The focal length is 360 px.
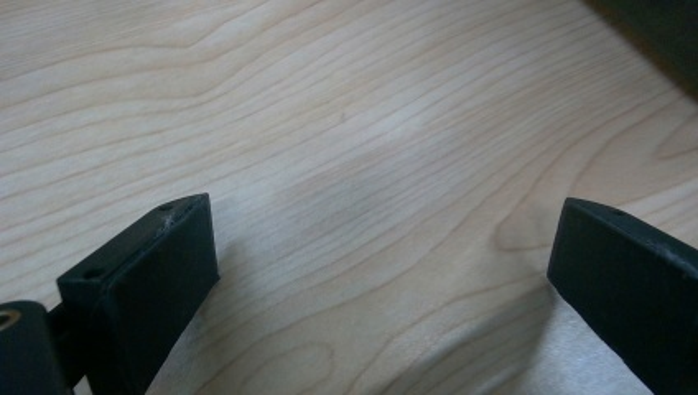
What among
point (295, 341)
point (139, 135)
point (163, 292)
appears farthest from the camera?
point (139, 135)

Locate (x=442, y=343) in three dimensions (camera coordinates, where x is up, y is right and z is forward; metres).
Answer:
(-0.037, 0.024, 0.091)

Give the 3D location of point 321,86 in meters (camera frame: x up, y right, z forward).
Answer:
(0.040, -0.010, 0.127)

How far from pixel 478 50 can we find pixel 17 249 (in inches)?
6.42

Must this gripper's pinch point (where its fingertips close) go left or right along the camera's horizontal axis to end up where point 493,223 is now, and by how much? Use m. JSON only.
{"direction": "right", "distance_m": 0.033}

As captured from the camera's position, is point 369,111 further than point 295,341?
Yes

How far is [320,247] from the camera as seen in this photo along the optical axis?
10.1cm

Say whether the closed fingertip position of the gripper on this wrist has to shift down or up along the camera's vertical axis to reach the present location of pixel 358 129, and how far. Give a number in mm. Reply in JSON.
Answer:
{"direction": "up", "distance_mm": 30}

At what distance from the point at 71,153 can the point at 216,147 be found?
46 mm

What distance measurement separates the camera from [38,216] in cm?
10.3

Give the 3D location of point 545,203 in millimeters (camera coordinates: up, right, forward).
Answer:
(-2, 60, 109)

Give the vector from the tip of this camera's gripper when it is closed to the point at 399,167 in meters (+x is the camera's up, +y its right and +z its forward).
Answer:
(0.017, 0.006, 0.000)

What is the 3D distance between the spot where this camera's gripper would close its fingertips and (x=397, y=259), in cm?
1.7

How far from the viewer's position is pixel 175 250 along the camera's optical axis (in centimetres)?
7.1

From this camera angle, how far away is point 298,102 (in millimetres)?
123

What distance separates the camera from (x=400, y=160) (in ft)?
0.37

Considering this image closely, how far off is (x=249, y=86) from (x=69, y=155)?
0.06 metres

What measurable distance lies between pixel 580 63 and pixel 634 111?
26 mm

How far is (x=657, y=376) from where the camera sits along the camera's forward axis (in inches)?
2.46

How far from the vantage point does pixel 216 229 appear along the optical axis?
0.10 metres

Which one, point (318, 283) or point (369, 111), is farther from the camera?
point (369, 111)

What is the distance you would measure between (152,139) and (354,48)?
78 mm

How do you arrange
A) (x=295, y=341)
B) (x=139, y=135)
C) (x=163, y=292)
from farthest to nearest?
(x=139, y=135)
(x=295, y=341)
(x=163, y=292)

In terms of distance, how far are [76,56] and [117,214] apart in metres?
0.07

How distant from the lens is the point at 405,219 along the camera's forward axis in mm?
105

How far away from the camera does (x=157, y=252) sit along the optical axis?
6.6cm

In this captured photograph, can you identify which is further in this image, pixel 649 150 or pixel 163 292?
pixel 649 150
